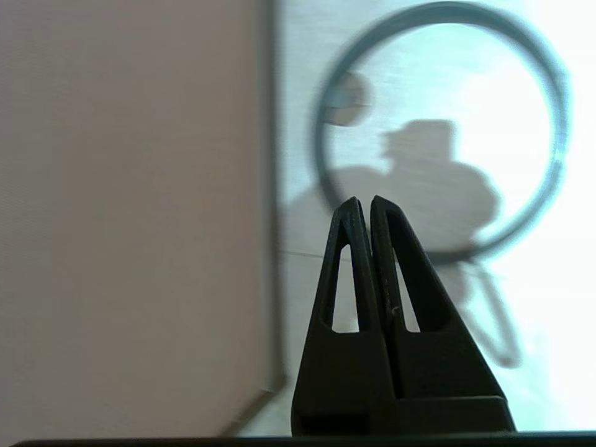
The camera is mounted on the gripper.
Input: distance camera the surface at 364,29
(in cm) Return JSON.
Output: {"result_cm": 43.8}
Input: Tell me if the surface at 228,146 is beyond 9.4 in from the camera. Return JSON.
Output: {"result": true}
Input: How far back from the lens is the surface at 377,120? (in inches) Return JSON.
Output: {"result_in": 17.1}
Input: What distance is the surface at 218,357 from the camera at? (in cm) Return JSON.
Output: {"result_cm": 43.5}
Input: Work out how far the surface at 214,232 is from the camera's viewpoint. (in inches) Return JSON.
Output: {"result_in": 16.2}
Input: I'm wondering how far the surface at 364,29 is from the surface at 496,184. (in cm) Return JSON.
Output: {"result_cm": 21.9}
